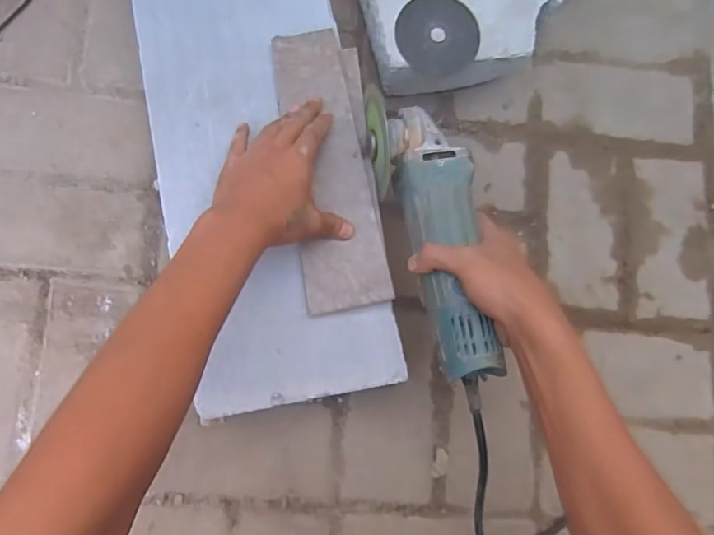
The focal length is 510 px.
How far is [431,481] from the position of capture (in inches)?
21.23

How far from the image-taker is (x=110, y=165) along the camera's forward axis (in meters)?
0.54

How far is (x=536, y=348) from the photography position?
15.38 inches

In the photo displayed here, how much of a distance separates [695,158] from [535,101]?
0.20 m

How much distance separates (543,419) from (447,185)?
0.20 meters

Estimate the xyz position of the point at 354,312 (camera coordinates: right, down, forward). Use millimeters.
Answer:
(-4, 42, 480)

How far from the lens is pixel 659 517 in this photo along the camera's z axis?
0.34 meters

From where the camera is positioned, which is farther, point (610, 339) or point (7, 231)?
point (610, 339)

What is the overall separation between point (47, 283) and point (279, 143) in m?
0.29

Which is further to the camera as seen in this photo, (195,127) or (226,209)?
(195,127)

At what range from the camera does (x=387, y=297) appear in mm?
476

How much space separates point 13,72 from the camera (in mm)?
535

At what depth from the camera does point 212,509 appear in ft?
1.65

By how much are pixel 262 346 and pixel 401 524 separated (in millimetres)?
241

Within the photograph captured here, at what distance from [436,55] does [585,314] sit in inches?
12.93

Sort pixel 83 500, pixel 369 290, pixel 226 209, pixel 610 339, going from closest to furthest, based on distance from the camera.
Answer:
pixel 83 500 < pixel 226 209 < pixel 369 290 < pixel 610 339

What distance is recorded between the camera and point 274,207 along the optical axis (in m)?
0.39

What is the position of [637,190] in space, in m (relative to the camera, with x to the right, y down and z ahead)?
(0.323, -0.089, 0.629)

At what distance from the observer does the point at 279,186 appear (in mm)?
404

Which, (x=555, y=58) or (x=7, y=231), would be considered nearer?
(x=7, y=231)

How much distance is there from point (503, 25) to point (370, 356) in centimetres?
36.8

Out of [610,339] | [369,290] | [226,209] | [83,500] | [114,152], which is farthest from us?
[610,339]

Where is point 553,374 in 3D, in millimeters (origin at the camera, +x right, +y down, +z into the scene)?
(140, 78, 383)
